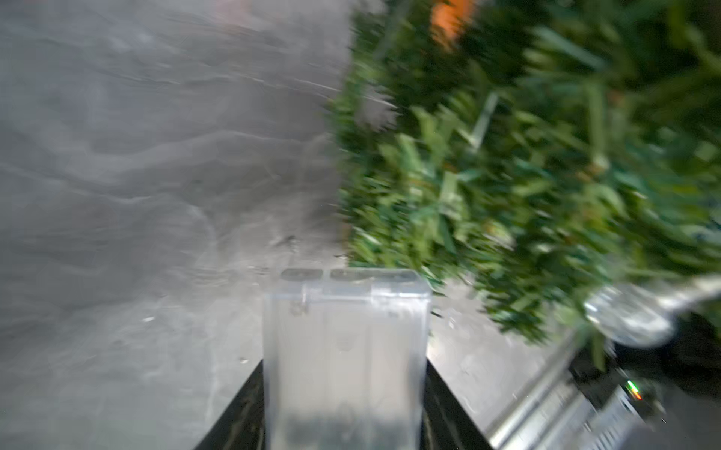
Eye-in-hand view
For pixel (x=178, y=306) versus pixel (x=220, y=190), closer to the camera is pixel (x=178, y=306).
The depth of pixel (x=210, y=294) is 27.8 cm.
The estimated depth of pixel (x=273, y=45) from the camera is 39.1 cm.
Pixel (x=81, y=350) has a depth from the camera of 23.8 cm.
